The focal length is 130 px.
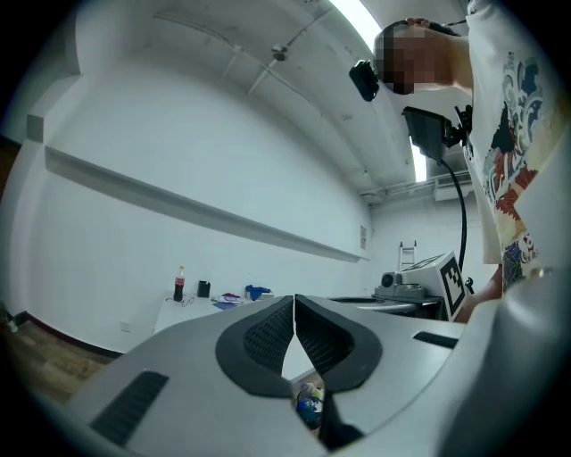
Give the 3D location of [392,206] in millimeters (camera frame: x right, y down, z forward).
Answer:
(2917, -622, 3283)

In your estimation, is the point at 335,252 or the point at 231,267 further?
the point at 335,252

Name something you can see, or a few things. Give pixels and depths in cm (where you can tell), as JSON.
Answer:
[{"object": "stepladder", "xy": [408, 250], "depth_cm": 269.5}, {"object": "grey band", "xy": [177, 204]}]

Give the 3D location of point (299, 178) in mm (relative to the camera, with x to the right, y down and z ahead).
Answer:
(134, -688, 1772)

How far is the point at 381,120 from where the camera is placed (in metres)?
1.56

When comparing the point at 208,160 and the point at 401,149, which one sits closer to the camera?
the point at 208,160

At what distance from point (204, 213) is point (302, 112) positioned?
1.91 meters

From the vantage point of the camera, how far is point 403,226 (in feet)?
9.65

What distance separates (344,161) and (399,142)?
3.643 ft

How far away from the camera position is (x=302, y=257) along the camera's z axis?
6.072 ft

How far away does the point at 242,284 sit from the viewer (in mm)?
1256

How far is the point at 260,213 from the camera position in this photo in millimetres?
1318

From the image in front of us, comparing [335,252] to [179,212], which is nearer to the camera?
[179,212]

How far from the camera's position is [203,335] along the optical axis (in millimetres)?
52

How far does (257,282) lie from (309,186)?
4.711 feet

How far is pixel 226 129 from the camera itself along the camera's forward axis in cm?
113.4

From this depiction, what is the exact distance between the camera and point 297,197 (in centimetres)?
170.7

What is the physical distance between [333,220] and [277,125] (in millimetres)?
1691
